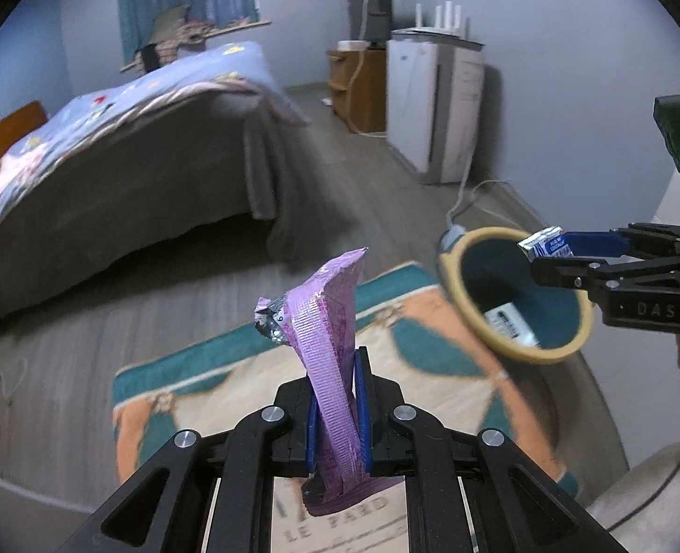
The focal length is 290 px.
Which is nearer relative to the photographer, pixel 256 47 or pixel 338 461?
pixel 338 461

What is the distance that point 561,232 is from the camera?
0.167 metres

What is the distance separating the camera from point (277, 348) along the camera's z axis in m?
0.351

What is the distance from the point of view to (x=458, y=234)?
758 mm

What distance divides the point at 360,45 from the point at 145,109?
1179mm

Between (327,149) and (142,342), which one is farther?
(327,149)

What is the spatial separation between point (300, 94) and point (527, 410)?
10.003 ft

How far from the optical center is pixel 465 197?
39.63 inches

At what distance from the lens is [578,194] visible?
23.90 inches

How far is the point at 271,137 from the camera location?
615 mm

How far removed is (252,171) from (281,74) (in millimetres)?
2697

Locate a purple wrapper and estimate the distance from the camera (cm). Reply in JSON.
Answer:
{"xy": [328, 348], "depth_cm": 8.9}

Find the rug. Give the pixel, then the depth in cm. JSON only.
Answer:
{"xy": [438, 377], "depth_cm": 31.4}

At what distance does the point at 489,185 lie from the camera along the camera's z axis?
3.327ft

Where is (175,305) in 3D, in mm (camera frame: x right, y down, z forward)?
(-466, 79, 713)

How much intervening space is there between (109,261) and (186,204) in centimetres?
36.2

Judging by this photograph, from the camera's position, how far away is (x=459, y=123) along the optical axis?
890mm

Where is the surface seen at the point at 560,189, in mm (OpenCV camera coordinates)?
(687, -281, 672)

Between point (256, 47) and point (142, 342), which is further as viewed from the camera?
point (256, 47)
